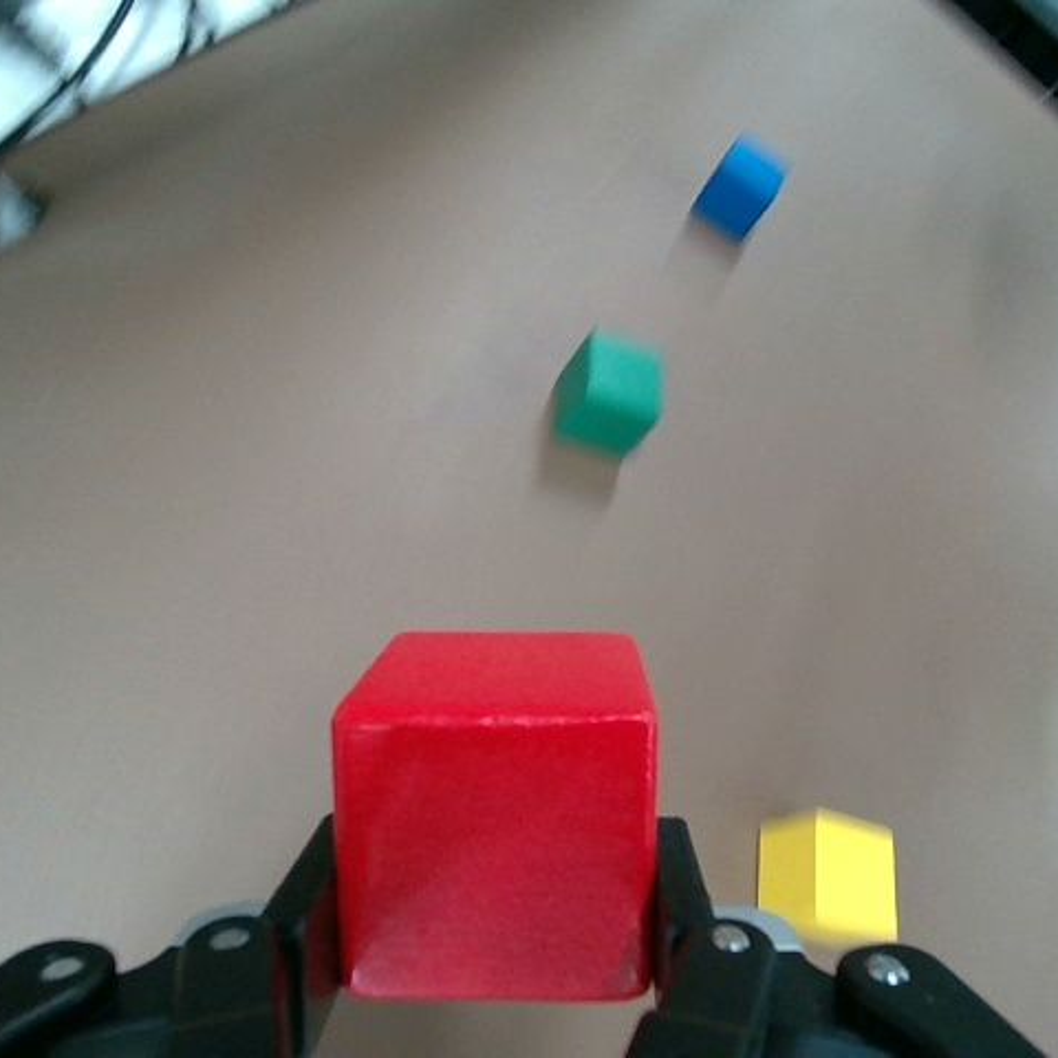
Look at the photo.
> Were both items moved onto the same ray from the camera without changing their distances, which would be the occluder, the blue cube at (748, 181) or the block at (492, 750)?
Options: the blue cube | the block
the block
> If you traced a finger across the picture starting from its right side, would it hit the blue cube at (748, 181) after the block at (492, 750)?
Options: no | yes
no
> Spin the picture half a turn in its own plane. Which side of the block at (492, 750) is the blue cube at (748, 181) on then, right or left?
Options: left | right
left
